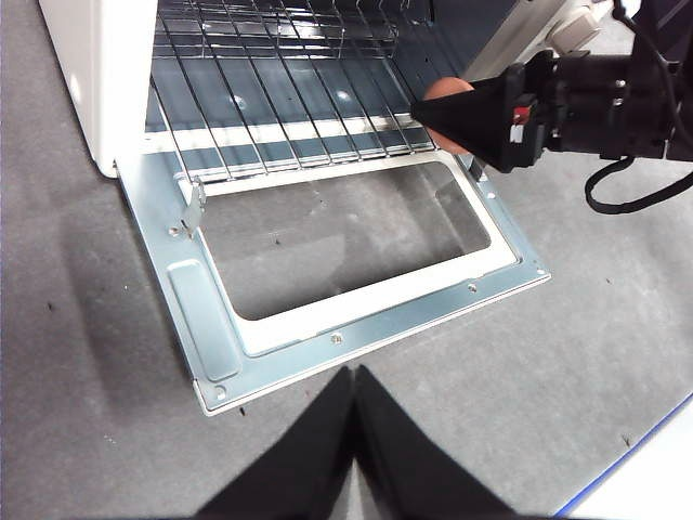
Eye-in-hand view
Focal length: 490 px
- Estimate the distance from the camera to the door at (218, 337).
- 272 mm
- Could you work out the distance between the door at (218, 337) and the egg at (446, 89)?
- 244 mm
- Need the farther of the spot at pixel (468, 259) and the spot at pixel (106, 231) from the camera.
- the spot at pixel (468, 259)
